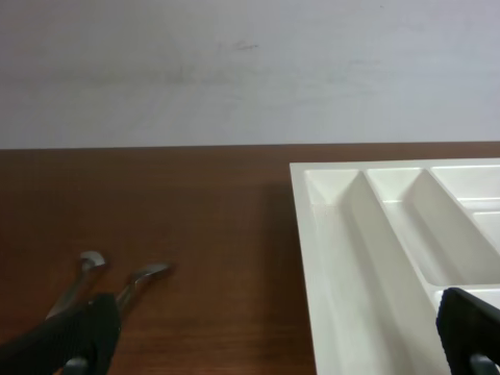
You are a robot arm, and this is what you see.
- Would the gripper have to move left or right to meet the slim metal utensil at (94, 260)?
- Left
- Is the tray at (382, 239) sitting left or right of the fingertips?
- Right
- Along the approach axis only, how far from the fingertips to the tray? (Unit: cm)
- Approx. 21.4 centimetres
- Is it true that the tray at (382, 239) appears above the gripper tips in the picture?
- Yes
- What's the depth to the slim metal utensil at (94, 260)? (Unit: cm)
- Approx. 35.2 centimetres
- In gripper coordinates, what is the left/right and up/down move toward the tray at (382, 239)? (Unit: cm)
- 10.3 centimetres to the right; 12.4 centimetres down
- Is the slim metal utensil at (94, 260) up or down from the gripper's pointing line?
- Down
